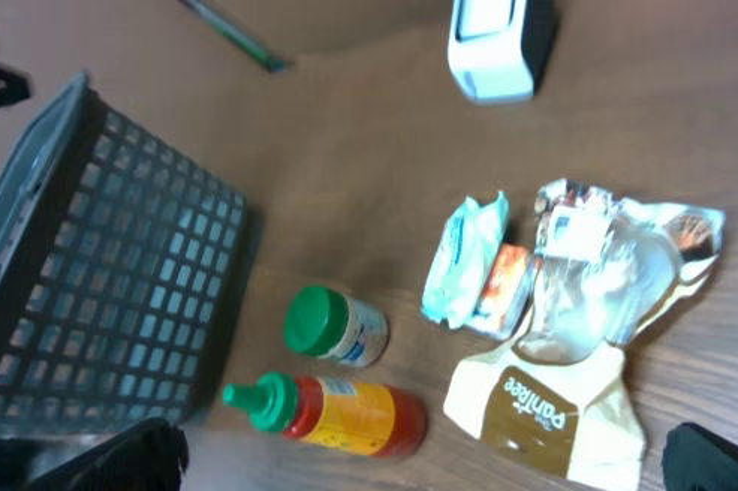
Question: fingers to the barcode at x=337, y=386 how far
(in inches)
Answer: About 11.4 inches.

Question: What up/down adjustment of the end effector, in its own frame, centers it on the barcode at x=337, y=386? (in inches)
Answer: Down by 6.5 inches.

